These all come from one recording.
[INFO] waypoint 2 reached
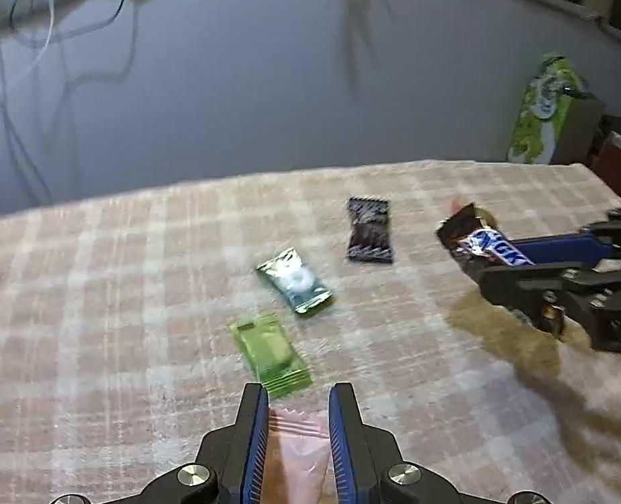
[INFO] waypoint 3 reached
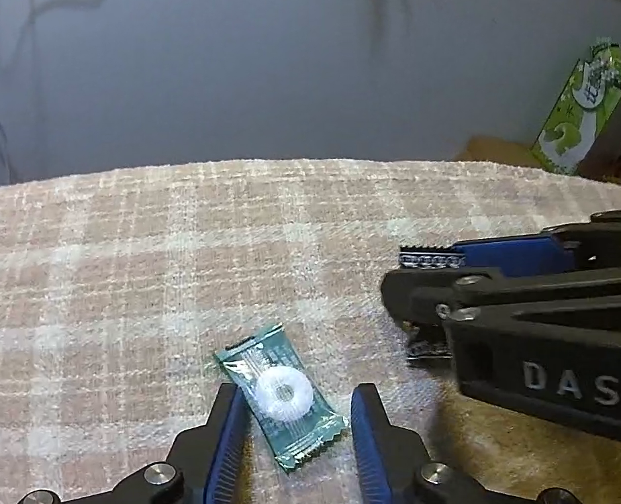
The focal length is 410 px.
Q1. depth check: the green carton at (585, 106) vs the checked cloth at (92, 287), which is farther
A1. the green carton

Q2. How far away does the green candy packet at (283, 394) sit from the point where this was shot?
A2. approx. 124 millimeters

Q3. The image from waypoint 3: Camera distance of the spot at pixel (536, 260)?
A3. approx. 136 millimeters

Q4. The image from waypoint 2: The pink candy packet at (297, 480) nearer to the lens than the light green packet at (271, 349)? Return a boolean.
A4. true

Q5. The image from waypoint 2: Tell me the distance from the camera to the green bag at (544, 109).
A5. approx. 757 millimeters

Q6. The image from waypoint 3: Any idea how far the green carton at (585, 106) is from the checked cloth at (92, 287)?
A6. approx. 837 millimeters

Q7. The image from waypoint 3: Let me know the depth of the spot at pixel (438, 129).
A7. approx. 736 millimeters

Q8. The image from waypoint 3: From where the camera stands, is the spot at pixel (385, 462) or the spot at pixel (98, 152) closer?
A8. the spot at pixel (385, 462)

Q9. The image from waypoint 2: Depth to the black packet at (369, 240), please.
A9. approx. 254 millimeters

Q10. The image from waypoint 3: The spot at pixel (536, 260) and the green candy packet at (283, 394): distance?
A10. approx. 102 millimeters

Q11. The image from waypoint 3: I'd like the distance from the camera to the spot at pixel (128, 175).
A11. approx. 186 millimeters

